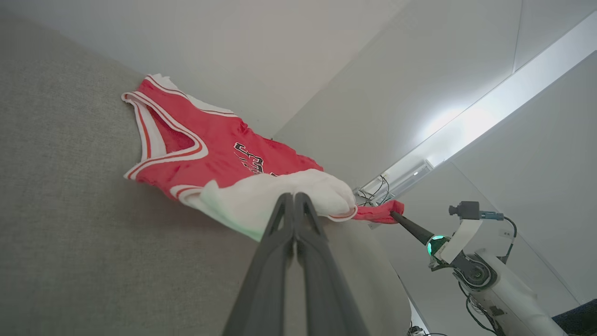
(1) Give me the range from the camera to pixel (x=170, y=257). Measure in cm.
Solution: approximately 19.0 centimetres
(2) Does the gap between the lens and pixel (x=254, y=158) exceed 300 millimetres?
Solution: yes
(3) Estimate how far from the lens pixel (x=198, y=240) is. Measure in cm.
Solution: approximately 21.9 centimetres
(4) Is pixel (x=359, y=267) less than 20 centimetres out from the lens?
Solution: no
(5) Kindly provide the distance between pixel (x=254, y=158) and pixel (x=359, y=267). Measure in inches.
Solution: approximately 12.0 inches
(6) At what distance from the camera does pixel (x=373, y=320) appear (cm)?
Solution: approximately 38.0 centimetres
